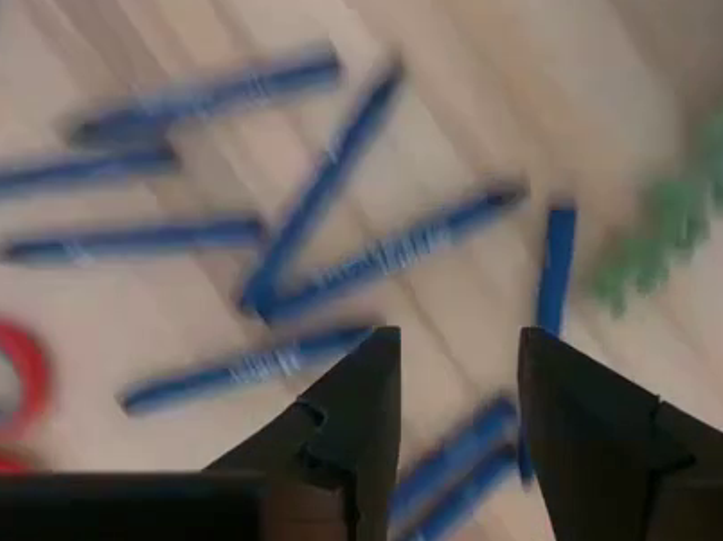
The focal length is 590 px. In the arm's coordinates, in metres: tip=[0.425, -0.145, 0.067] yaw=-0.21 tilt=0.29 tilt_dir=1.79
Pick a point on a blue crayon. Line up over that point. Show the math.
Blue crayon: pixel (448, 225)
Where the gripper would land: (474, 290)
Error right in the image ≈ -0.008 m
Error up in the image ≈ 0.020 m
Image right, in the arm's axes = (cos(yaw), sin(yaw)) = (cos(-0.21), sin(-0.21)) = (0.978, -0.208)
Image up, in the arm's axes = (-sin(yaw), cos(yaw)) = (0.208, 0.978)
Move = error right × image right + error up × image up = -0.008 × (0.978, -0.208) + 0.020 × (0.208, 0.978) = (-0.004, 0.021) m
Goal = tip + move = (0.425, -0.145) + (-0.004, 0.021) = (0.421, -0.124) m
Length of the move = √((-0.004)² + 0.021²) = 0.021 m
Lined up already (within 0.02 m)? 0.021 ≥ 0.02, so no
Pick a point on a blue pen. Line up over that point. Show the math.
Blue pen: pixel (362, 130)
Where the gripper would land: (474, 290)
Error right in the image ≈ -0.032 m
Error up in the image ≈ 0.046 m
Image right, in the arm's axes = (cos(yaw), sin(yaw)) = (cos(-0.21), sin(-0.21)) = (0.978, -0.208)
Image up, in the arm's axes = (-sin(yaw), cos(yaw)) = (0.208, 0.978)
Move = error right × image right + error up × image up = -0.032 × (0.978, -0.208) + 0.046 × (0.208, 0.978) = (-0.022, 0.052) m
Goal = tip + move = (0.425, -0.145) + (-0.022, 0.052) = (0.403, -0.093) m
Length of the move = √((-0.022)² + 0.052²) = 0.056 m
Lined up already (within 0.02 m)? 0.056 ≥ 0.02, so no
